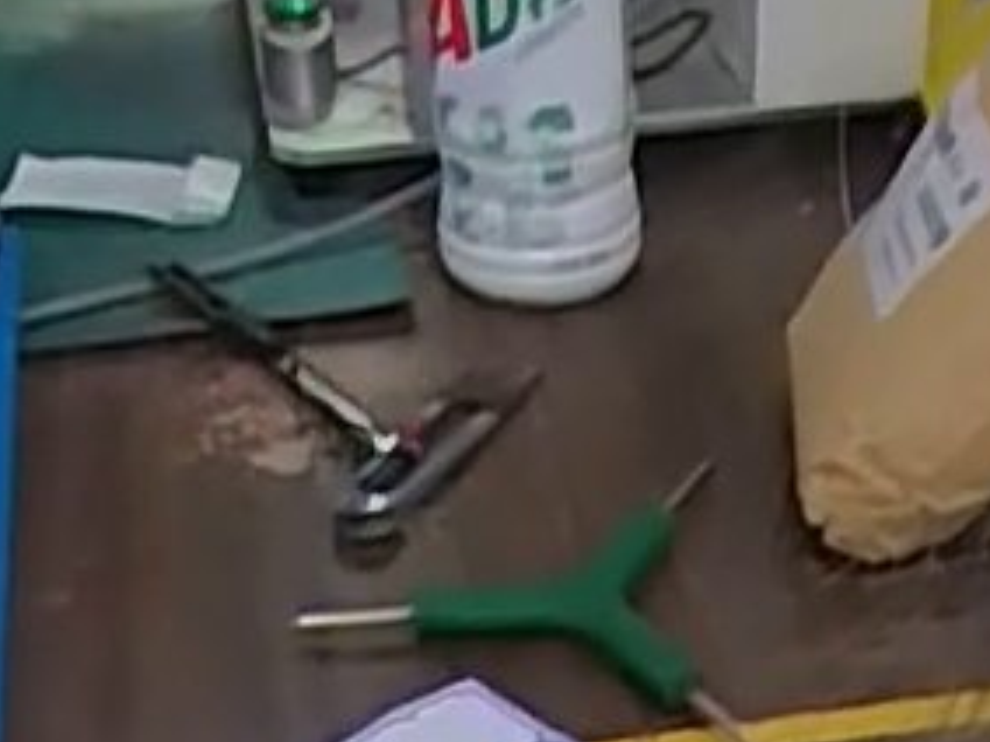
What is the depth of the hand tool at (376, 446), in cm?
64.1
